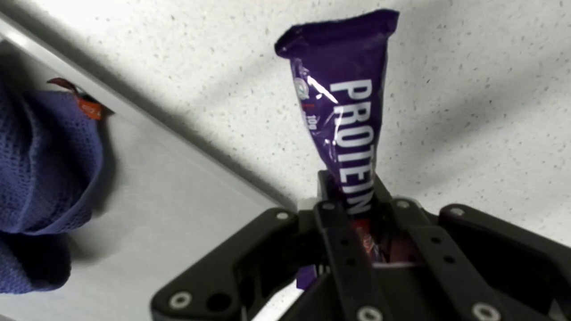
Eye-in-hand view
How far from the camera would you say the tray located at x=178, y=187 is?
254 millimetres.
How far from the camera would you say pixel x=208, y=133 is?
236 millimetres.
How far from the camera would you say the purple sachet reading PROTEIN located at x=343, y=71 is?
112 millimetres.
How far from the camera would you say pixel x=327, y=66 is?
111 millimetres.
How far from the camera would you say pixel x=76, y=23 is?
201 millimetres.
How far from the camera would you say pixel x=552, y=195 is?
264 millimetres.
